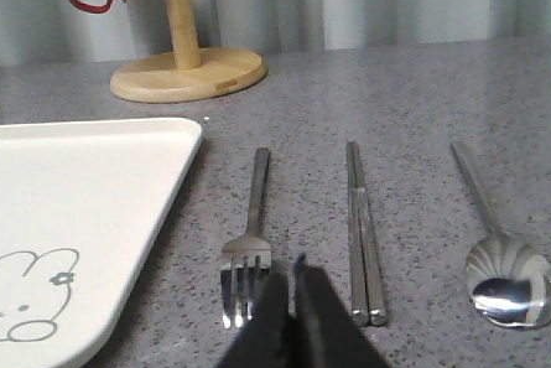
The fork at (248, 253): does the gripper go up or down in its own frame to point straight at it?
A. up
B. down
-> B.
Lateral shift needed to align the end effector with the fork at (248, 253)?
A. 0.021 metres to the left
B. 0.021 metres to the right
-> A.
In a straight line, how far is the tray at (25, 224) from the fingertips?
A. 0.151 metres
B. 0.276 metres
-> B.
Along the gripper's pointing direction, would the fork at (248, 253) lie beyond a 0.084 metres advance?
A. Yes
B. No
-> A.
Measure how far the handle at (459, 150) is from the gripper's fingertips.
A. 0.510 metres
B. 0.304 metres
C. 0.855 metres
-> B.
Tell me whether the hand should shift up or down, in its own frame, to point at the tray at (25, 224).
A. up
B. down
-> B.
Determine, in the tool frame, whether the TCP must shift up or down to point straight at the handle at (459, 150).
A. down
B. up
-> A.
